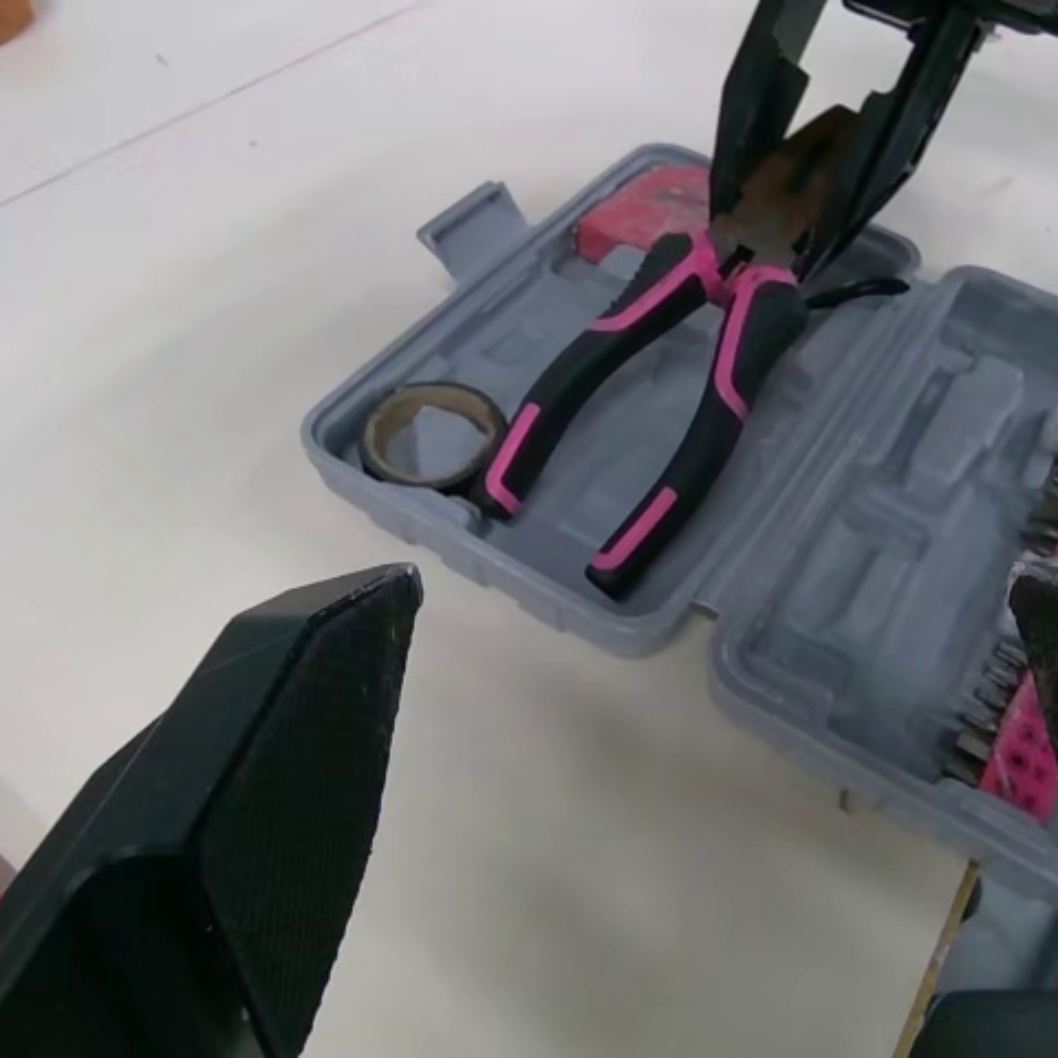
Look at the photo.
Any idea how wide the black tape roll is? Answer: My estimate is 38 mm.
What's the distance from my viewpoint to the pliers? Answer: The depth is 250 mm.
